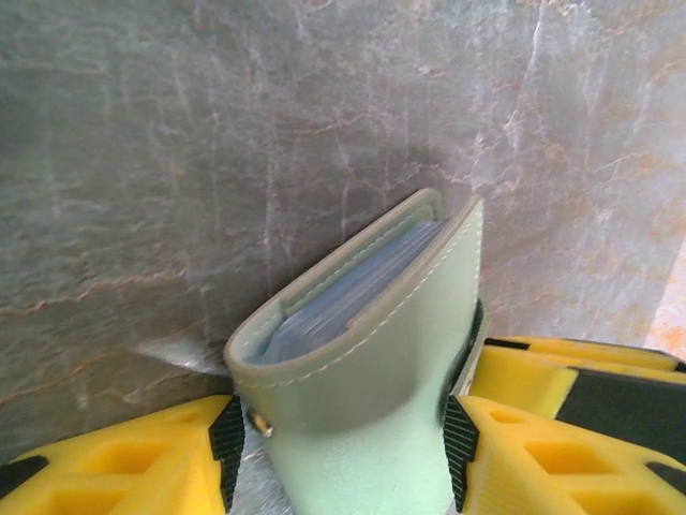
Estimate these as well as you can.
Prompt: What's the distance from my viewpoint to pixel 119,54?
Response: ~61 millimeters

Prompt: From where this photo was taken, how far away is pixel 181,73?
Response: ~67 millimeters

Prompt: For this image, determine the depth of pixel 545,103.
Response: ~156 millimeters

Prompt: How far does pixel 89,330 lie from the point of view of this shot?
Response: ~68 millimeters

Prompt: So how far away from us is pixel 209,65 in this picture?
Response: ~70 millimeters

